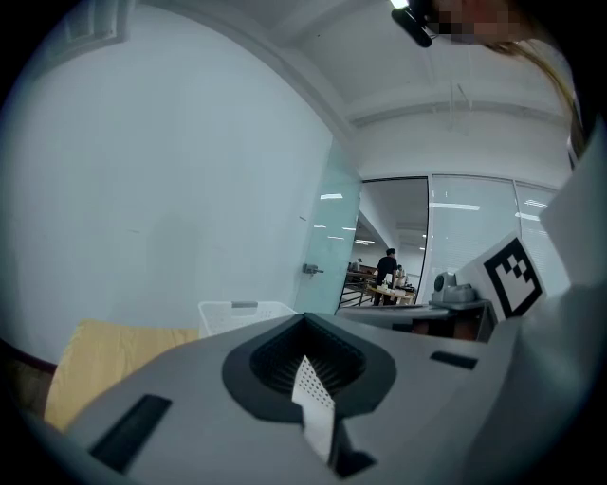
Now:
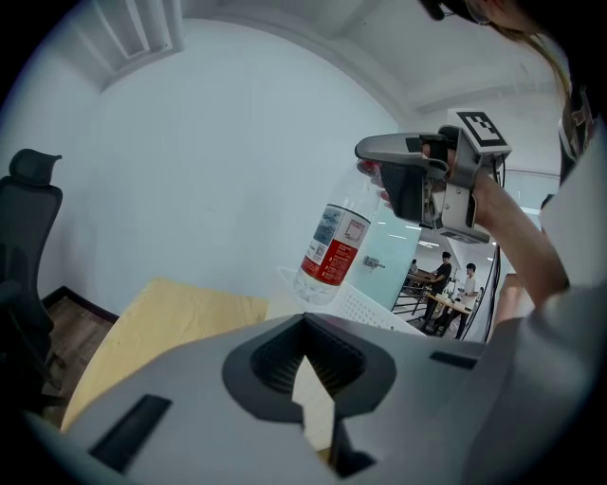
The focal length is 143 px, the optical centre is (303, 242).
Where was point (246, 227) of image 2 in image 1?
[171, 247]
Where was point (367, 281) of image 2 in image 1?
[307, 289]
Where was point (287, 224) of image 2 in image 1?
[218, 240]
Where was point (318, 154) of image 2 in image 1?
[249, 163]
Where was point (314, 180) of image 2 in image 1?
[245, 190]
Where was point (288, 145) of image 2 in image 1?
[217, 153]
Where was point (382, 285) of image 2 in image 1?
[325, 287]
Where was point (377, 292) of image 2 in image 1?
[321, 294]
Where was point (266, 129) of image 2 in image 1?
[194, 135]
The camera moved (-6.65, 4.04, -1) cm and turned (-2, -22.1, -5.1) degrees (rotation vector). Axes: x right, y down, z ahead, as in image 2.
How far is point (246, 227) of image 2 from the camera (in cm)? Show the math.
Match in image 1: (171, 247)
Lens distortion: too large to triangulate
Depth by eye ≈ 77.7 cm
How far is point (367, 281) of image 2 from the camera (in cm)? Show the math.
Match in image 1: (307, 289)
Lens distortion: small
Without the rotation = (307, 289) rotated by (2, 22.1, 5.1) degrees = (361, 290)
Disparity in y = 290 − 281 = 9 px, too small to triangulate
Depth by eye ≈ 123.0 cm
